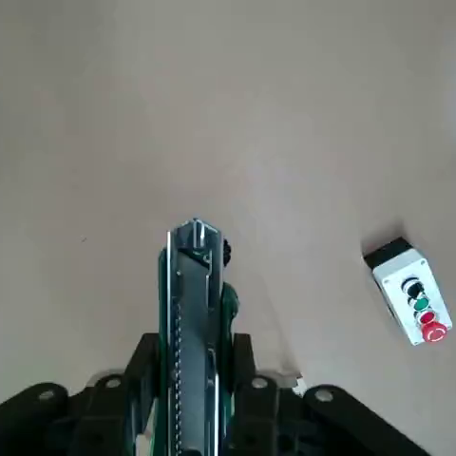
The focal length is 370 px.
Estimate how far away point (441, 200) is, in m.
0.560
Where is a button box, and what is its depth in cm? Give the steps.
Location: (408, 302)
Endpoints: (387, 243), (436, 341)
Span in pixels = √((436 - 387)² + (341 - 243)²) = 110 px
Actual span ≈ 17.7 cm
Distance from the camera = focal length · actual span / span in pixels = 370 · 17.7 / 110 = 59.5 cm
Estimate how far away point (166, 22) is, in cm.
41.7
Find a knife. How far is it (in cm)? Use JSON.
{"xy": [190, 323], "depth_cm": 14.3}
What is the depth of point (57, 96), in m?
0.444
